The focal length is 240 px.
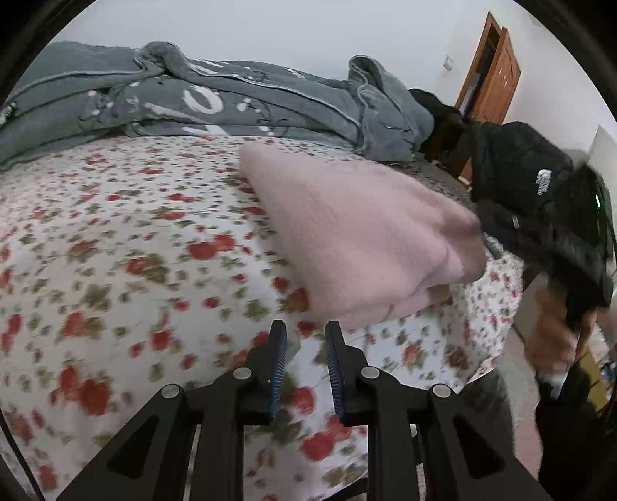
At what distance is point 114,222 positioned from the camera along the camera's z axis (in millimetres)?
165

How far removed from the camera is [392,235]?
0.534ft

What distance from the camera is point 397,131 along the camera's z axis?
23.88 inches

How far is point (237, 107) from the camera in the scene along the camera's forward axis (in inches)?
16.78

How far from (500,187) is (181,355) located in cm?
72.1

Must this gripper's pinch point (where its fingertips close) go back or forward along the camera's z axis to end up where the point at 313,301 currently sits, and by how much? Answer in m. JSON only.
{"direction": "forward", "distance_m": 0.026}

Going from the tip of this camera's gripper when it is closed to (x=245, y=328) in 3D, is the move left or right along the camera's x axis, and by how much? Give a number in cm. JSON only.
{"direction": "left", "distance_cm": 3.7}

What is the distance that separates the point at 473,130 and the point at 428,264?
0.61 meters

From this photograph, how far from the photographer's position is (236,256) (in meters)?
0.18

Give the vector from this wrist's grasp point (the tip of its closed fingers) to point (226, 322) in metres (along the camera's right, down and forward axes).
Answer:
(-0.048, -0.001, 0.009)

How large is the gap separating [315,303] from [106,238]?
0.18m

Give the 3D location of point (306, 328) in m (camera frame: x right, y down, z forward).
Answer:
(0.001, 0.041, 0.157)

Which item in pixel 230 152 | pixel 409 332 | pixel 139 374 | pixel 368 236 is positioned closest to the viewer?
pixel 139 374

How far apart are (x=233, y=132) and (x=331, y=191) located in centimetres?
40.8

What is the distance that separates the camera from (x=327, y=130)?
0.58 meters

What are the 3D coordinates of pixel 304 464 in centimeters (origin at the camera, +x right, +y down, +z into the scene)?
(0.0, 12.4, 11.2)

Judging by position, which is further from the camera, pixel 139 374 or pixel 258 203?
pixel 258 203

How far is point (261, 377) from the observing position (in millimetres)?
78

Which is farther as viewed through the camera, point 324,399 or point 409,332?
point 409,332

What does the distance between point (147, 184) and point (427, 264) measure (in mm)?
310

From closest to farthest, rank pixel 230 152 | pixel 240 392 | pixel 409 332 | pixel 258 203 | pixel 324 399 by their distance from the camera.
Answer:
pixel 240 392 → pixel 324 399 → pixel 409 332 → pixel 258 203 → pixel 230 152

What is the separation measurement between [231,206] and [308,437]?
22.1cm

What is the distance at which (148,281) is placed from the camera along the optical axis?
136mm

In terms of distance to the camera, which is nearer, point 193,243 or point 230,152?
point 193,243

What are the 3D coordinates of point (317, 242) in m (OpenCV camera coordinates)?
(0.008, -0.017, 0.160)

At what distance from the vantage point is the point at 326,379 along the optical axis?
14.4 cm

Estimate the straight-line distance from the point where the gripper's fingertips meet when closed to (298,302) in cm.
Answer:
4.0
